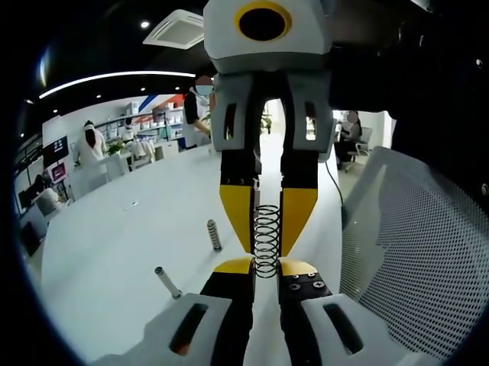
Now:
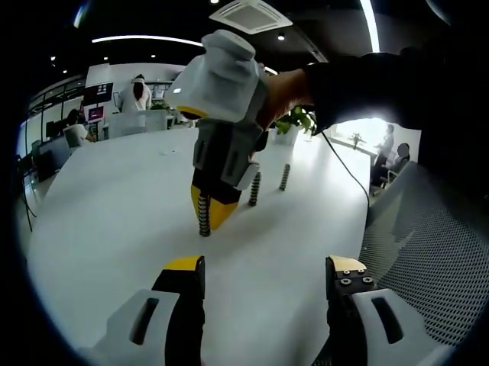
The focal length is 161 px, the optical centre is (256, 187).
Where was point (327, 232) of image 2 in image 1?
[300, 254]
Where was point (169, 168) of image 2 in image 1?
[133, 225]
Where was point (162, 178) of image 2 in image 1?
[129, 240]
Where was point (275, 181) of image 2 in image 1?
hidden
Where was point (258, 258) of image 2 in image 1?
hidden
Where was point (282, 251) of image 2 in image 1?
[256, 292]
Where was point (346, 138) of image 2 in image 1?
hidden
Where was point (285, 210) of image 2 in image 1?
hidden
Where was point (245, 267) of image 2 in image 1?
hidden
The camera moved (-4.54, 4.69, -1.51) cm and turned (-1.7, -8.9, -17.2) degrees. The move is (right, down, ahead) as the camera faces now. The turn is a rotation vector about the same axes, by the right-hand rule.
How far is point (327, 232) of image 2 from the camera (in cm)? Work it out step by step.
In image 1: (300, 254)
Lens distortion: too large to triangulate
Depth ≈ 24.4 cm
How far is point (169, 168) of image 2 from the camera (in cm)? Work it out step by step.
In image 1: (133, 225)
Lens distortion: too large to triangulate
Depth ≈ 37.8 cm
